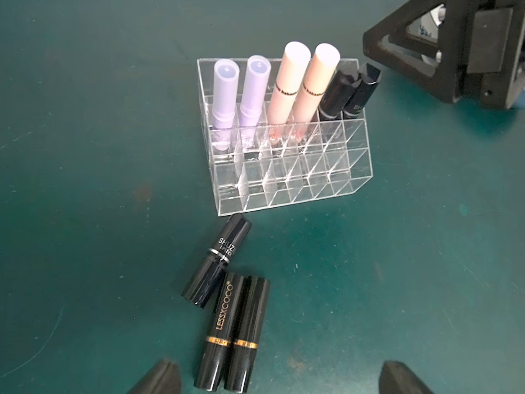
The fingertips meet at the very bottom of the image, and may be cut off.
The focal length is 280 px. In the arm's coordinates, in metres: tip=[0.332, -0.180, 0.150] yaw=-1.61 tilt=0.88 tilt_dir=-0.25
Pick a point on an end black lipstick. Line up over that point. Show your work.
End black lipstick: pixel (361, 99)
Going straight down, the gripper lands at: (240, 357)
Gap right in the picture: about 0.073 m
Gap up in the picture: about 0.166 m
Picture right, in the arm's axes = (cos(yaw), sin(yaw)) = (cos(-1.61), sin(-1.61)) = (-0.039, -0.999)
Picture up, in the arm's axes = (-sin(yaw), cos(yaw)) = (0.999, -0.039)
Move = gap right * picture right + gap up * picture up = 0.073 * (-0.039, -0.999) + 0.166 * (0.999, -0.039) = (0.163, -0.079) m
Goal = tip + move = (0.332, -0.180) + (0.163, -0.079) = (0.495, -0.259) m
Length of the move = sqrt(0.163^2 + (-0.079)^2) = 0.181 m
Already lined up (within 0.02 m)? 0.181 >= 0.02, so no
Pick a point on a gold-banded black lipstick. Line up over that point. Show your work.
Gold-banded black lipstick: pixel (221, 323)
Going straight down, the gripper lands at: (240, 357)
Gap right in the picture: about -0.015 m
Gap up in the picture: about 0.021 m
Picture right, in the arm's axes = (cos(yaw), sin(yaw)) = (cos(-1.61), sin(-1.61)) = (-0.039, -0.999)
Picture up, in the arm's axes = (-sin(yaw), cos(yaw)) = (0.999, -0.039)
Move = gap right * picture right + gap up * picture up = -0.015 * (-0.039, -0.999) + 0.021 * (0.999, -0.039) = (0.022, 0.014) m
Goal = tip + move = (0.332, -0.180) + (0.022, 0.014) = (0.354, -0.166) m
Length of the move = sqrt(0.022^2 + 0.014^2) = 0.026 m
Already lined up (within 0.02 m)? 0.026 >= 0.02, so no
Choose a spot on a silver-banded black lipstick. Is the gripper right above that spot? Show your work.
Silver-banded black lipstick: pixel (216, 258)
Going straight down, the gripper lands at: (240, 357)
Gap right in the picture: about -0.022 m
Gap up in the picture: about 0.068 m
Picture right, in the arm's axes = (cos(yaw), sin(yaw)) = (cos(-1.61), sin(-1.61)) = (-0.039, -0.999)
Picture up, in the arm's axes = (-sin(yaw), cos(yaw)) = (0.999, -0.039)
Move = gap right * picture right + gap up * picture up = -0.022 * (-0.039, -0.999) + 0.068 * (0.999, -0.039) = (0.069, 0.019) m
Goal = tip + move = (0.332, -0.180) + (0.069, 0.019) = (0.401, -0.161) m
Length of the move = sqrt(0.069^2 + 0.019^2) = 0.072 m
Lined up (within 0.02 m)? 0.072 >= 0.02, so no
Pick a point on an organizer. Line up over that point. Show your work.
Organizer: pixel (296, 197)
Going straight down, the gripper lands at: (240, 357)
Gap right in the picture: about 0.049 m
Gap up in the picture: about 0.131 m
Picture right, in the arm's axes = (cos(yaw), sin(yaw)) = (cos(-1.61), sin(-1.61)) = (-0.039, -0.999)
Picture up, in the arm's axes = (-sin(yaw), cos(yaw)) = (0.999, -0.039)
Move = gap right * picture right + gap up * picture up = 0.049 * (-0.039, -0.999) + 0.131 * (0.999, -0.039) = (0.129, -0.054) m
Goal = tip + move = (0.332, -0.180) + (0.129, -0.054) = (0.461, -0.234) m
Length of the move = sqrt(0.129^2 + (-0.054)^2) = 0.140 m
Already lined up (within 0.02 m)? 0.140 >= 0.02, so no
